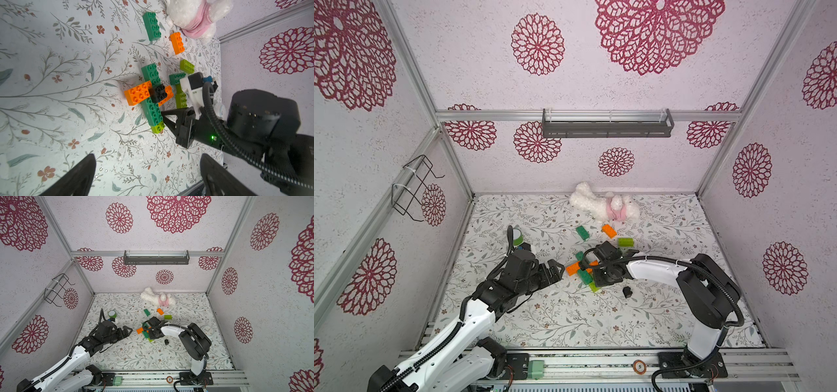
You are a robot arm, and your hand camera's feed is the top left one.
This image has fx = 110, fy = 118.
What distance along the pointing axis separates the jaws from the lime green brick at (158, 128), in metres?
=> Approx. 0.151m
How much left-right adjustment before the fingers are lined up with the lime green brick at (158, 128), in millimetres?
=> 22mm right
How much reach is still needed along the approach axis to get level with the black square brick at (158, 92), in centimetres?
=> Approx. 16.4cm
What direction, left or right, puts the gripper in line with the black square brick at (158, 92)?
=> Right
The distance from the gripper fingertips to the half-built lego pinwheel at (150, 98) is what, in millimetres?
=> Approx. 168mm
